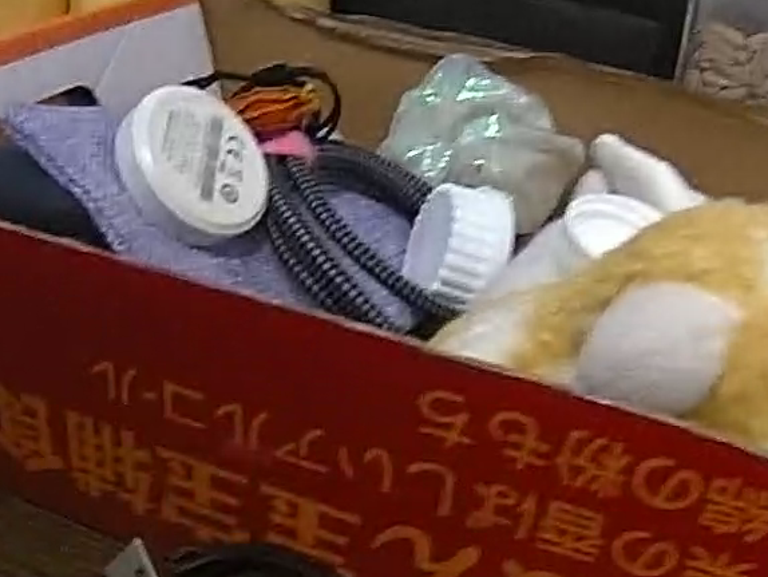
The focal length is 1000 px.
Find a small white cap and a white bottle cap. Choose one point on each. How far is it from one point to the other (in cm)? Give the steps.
Small white cap: at (464, 222), depth ≈ 26.2 cm
White bottle cap: at (190, 162), depth ≈ 22.5 cm
Offset in the image plane ≈ 6.7 cm
Depth offset = 26.2 - 22.5 = 3.7 cm
Distance = √(offset in the image plane² + depth offset²) = √(6.7² + 3.7²) = 7.7 cm
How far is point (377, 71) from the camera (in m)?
0.366
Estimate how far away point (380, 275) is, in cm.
24.7
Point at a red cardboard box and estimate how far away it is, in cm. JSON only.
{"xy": [539, 530], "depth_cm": 16.1}
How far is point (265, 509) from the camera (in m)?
0.183
